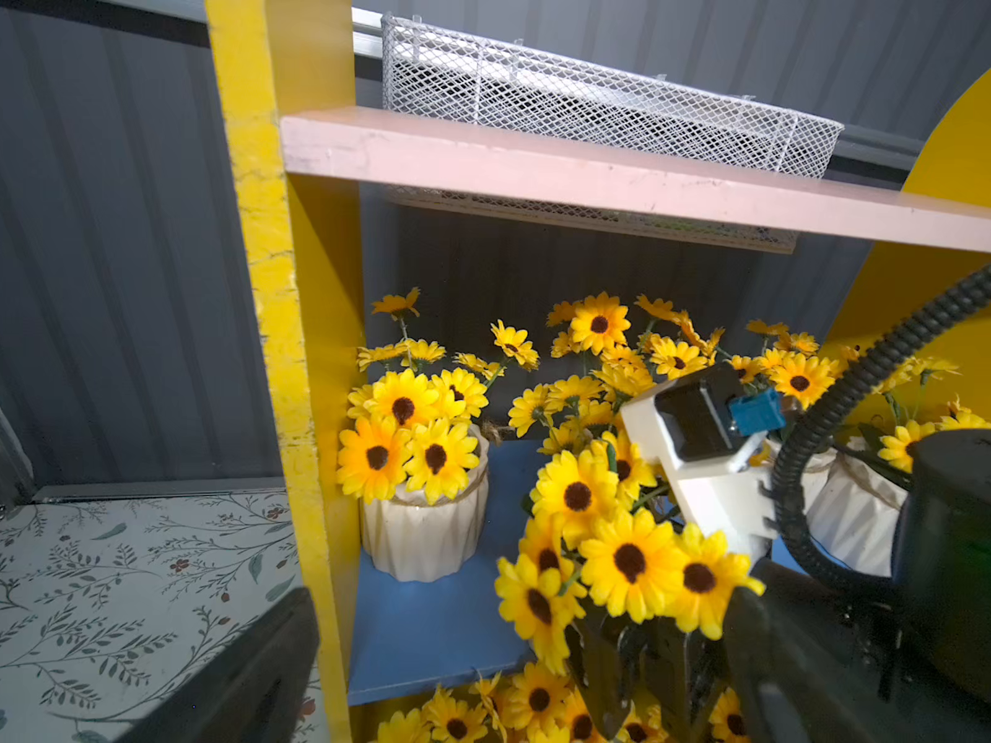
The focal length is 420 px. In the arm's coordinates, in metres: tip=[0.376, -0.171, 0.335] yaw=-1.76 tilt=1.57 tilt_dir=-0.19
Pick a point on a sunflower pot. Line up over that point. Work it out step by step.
Sunflower pot: pixel (417, 537)
Going straight down, the gripper lands: below the picture
Error right in the picture ≈ -0.044 m
Error up in the picture ≈ 0.130 m
Picture right, in the arm's axes = (cos(yaw), sin(yaw)) = (cos(-1.76), sin(-1.76)) = (-0.188, -0.982)
Picture up, in the arm's axes = (-sin(yaw), cos(yaw)) = (0.982, -0.188)
Move = error right × picture right + error up × picture up = -0.044 × (-0.188, -0.982) + 0.130 × (0.982, -0.188) = (0.136, 0.019) m
Target = tip + move = (0.376, -0.171) + (0.136, 0.019) = (0.512, -0.152) m
Length of the move = √(0.136² + 0.019²) = 0.137 m
Lined up before moving (within 0.02 m)? 0.137 ≥ 0.02, so no
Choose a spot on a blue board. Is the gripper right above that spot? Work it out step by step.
Blue board: pixel (433, 633)
Going straight down, the gripper lands: below the picture
Error right in the picture ≈ -0.026 m
Error up in the picture ≈ 0.102 m
Picture right, in the arm's axes = (cos(yaw), sin(yaw)) = (cos(-1.76), sin(-1.76)) = (-0.188, -0.982)
Picture up, in the arm's axes = (-sin(yaw), cos(yaw)) = (0.982, -0.188)
Move = error right × picture right + error up × picture up = -0.026 × (-0.188, -0.982) + 0.102 × (0.982, -0.188) = (0.105, 0.006) m
Target = tip + move = (0.376, -0.171) + (0.105, 0.006) = (0.481, -0.165) m
Length of the move = √(0.105² + 0.006²) = 0.105 m
Lined up (within 0.02 m)? 0.105 ≥ 0.02, so no
